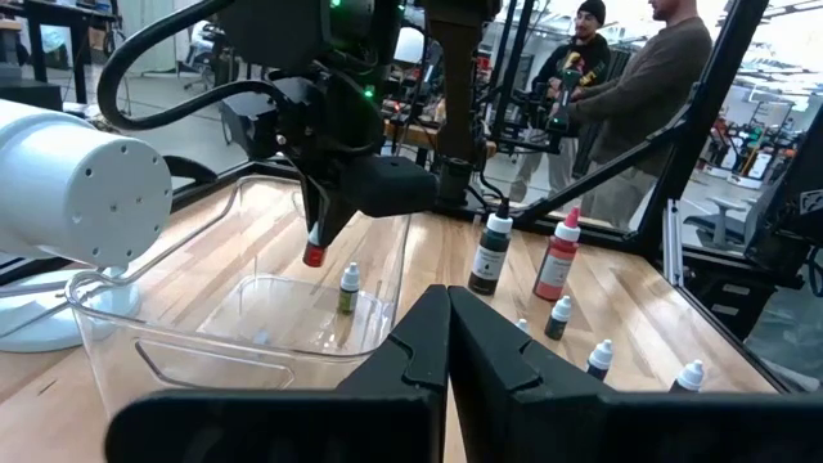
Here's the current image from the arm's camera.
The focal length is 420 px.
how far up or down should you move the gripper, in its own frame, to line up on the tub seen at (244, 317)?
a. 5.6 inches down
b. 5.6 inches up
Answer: a
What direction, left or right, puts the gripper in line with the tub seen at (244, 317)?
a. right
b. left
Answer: b
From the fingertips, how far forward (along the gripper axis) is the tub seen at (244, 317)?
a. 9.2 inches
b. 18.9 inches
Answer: a
